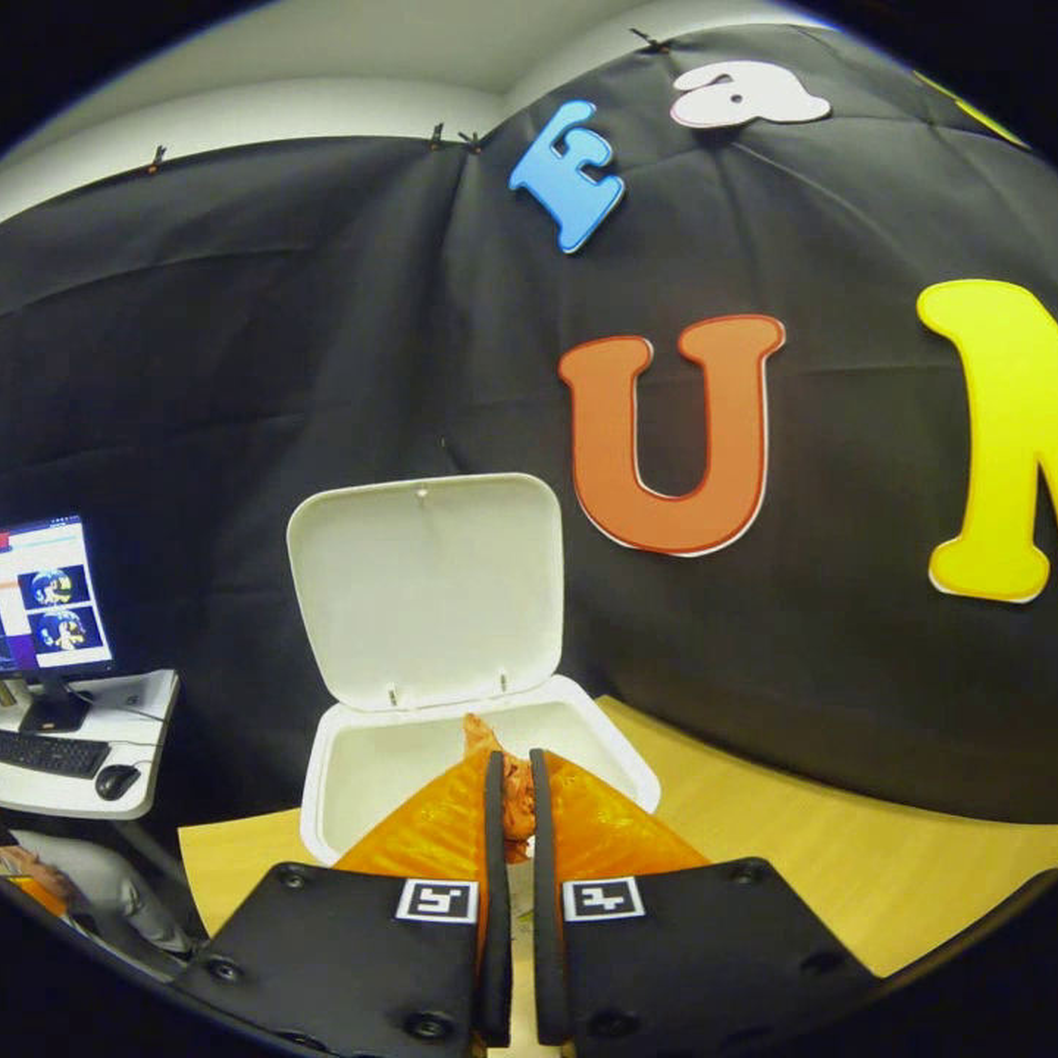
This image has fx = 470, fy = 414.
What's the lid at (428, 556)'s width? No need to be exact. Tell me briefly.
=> The lid at (428, 556) is roughly 19 cm across.
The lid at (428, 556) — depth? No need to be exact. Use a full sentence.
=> In this image, the depth of the lid at (428, 556) is roughly 32 cm.
